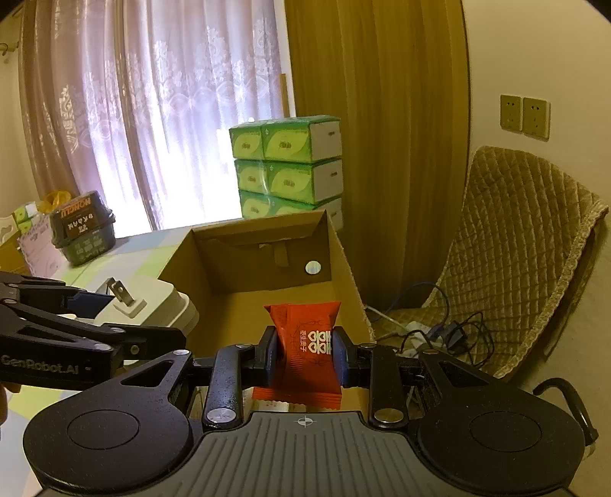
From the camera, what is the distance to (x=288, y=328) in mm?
140

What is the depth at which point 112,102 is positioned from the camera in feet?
3.748

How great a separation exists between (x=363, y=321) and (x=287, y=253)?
9.79 inches

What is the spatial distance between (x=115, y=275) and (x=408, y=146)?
821 mm

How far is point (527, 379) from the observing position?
1.578 ft

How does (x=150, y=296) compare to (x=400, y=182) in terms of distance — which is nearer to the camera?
(x=150, y=296)

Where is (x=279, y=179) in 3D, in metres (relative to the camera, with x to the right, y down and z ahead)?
(-0.051, -0.178, 0.583)

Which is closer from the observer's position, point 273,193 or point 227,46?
point 273,193

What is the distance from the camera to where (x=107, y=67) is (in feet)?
3.367

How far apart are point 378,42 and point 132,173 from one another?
144.1cm

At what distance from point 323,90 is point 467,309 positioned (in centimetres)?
68.5

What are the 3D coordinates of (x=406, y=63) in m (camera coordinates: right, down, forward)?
(0.267, -0.522, 0.574)

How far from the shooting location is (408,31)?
523 millimetres

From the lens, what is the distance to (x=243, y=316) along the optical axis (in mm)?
430

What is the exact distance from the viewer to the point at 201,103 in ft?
4.248

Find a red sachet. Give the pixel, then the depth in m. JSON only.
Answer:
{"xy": [306, 344], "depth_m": 0.134}

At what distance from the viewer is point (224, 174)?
1.525m

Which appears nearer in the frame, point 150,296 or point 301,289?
point 150,296
